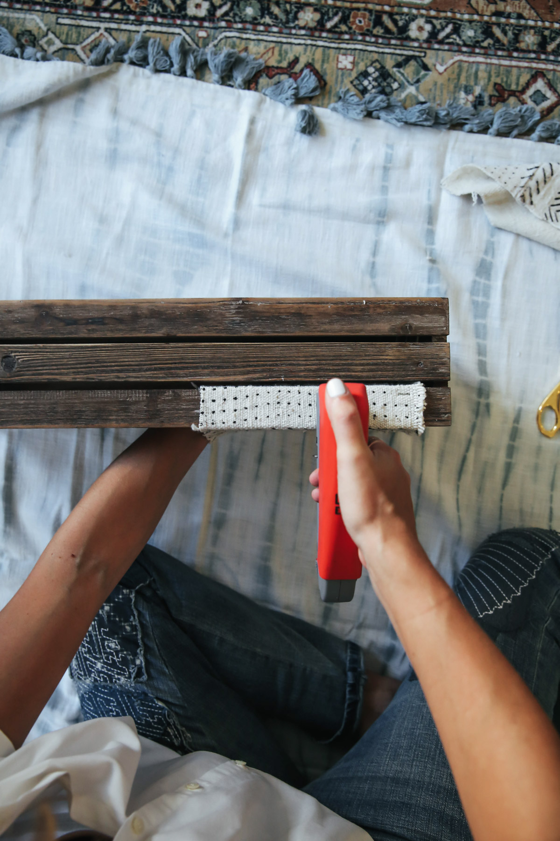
Q1. Width across the folded mudcloth fabric at pixel (304, 408), please.
A1. ~1.5 inches.

Q2. depth check: the folded mudcloth fabric at pixel (304, 408) vs the distressed jeans with stitching at pixel (214, 668), which is farther
A2. The distressed jeans with stitching.

Q3. Length of the hand gripping staple gun at pixel (328, 507)?
A3. ~7.1 inches.

Q4. Quick question, how long is the folded mudcloth fabric at pixel (304, 408)?
A4. ~8.0 inches.

Q5. What's the distance to the hand gripping staple gun at pixel (328, 507) from the camera position?
A5. ~20.9 inches.

